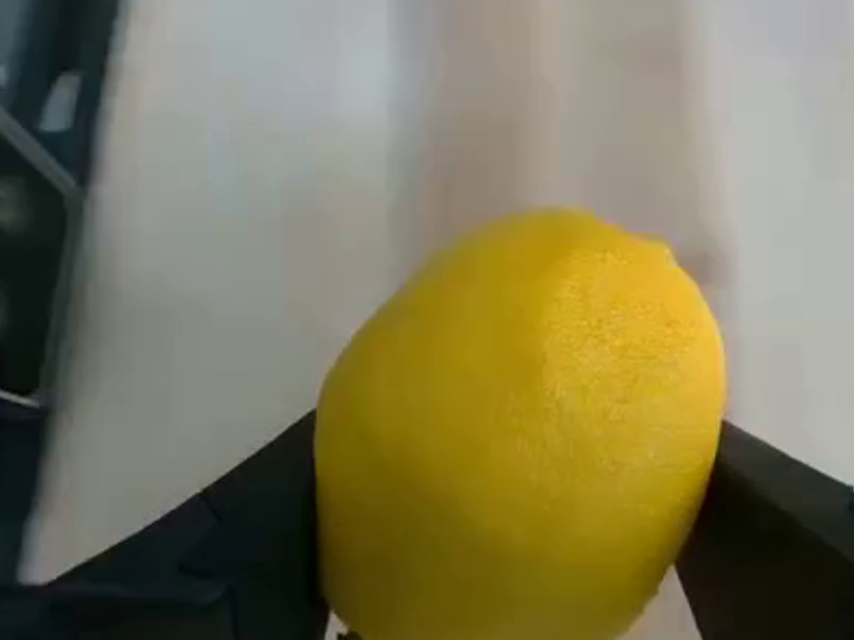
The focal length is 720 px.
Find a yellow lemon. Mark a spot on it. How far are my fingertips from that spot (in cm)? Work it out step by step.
Where the fingertips would meet: pixel (523, 446), depth ~ 10.9 cm
Yellow lemon: pixel (519, 448), depth ~ 6.9 cm
Ahead = object depth - fingertip depth = 6.9 - 10.9 = -4.0 cm
Right of the fingertips ~ -0.4 cm
Down from the fingertips ~ -0.7 cm
Distance = sqrt(ahead**2 + right**2 + down**2) = sqrt((-4.0)**2 + (-0.4)**2 + (-0.7)**2) = 4.1 cm
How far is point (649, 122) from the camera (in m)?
0.17
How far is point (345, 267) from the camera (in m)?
0.15
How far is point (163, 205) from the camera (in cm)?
14.9
